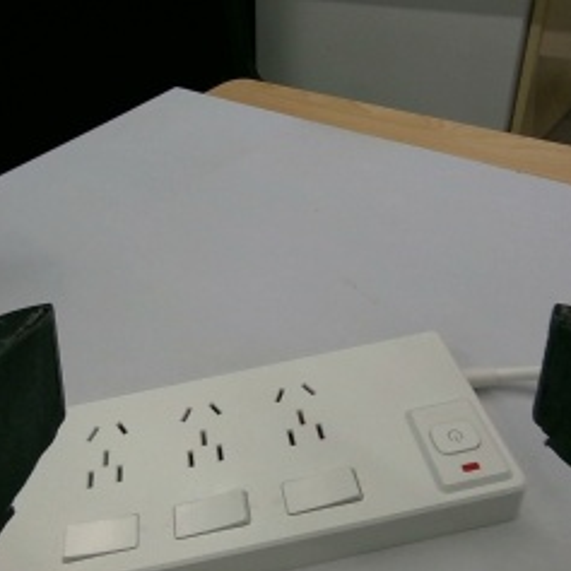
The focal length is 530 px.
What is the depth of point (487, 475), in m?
0.198
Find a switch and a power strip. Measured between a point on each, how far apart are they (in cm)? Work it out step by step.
Switch: at (324, 490), depth: about 20.4 cm
Power strip: at (273, 468), depth: about 21.5 cm
Gap in the image plane: about 2.0 cm
Depth gap = 21.5 - 20.4 = 1.1 cm
Straight-line distance = sqrt(gap in the image plane^2 + depth gap^2) = sqrt(2.0^2 + 1.1^2) = 2.3 cm
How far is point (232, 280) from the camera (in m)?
0.347
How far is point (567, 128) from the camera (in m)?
1.619
